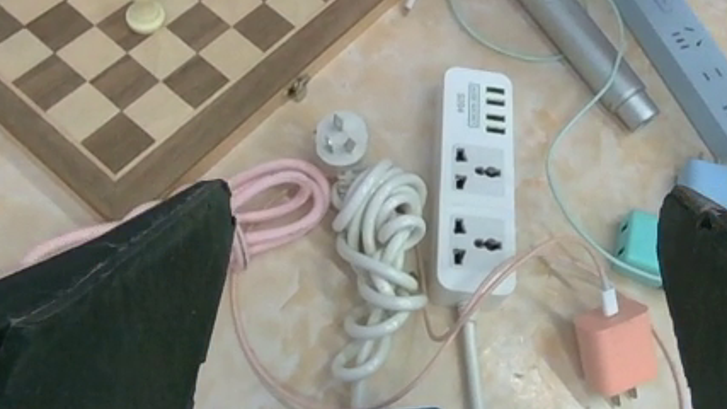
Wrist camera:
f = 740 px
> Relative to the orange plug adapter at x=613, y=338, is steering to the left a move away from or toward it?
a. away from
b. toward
a
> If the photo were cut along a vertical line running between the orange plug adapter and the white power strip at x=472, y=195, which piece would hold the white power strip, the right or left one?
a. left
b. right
a
